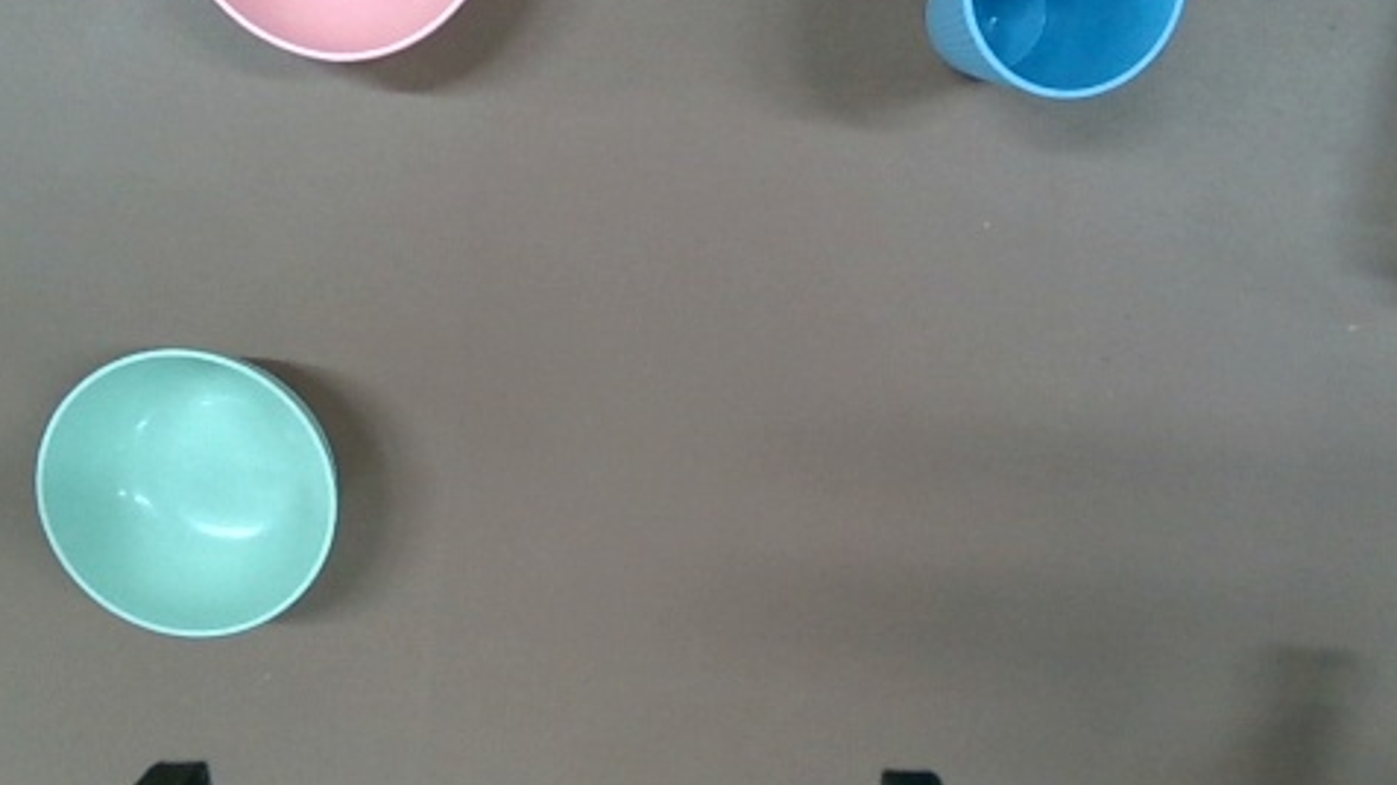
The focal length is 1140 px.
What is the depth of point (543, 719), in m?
0.59
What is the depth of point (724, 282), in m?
0.54
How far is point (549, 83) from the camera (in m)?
0.52
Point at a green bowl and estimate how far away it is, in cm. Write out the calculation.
Pixel: (185, 467)
Endpoints: (39, 493), (335, 493)
Apparent span = 335 - 39 = 296 px
Real span ≈ 13.1 cm
Distance = focal length * real span / apparent span = 1140 * 13.1 / 296 = 50.5 cm
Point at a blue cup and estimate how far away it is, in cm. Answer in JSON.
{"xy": [1055, 4], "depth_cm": 50.3}
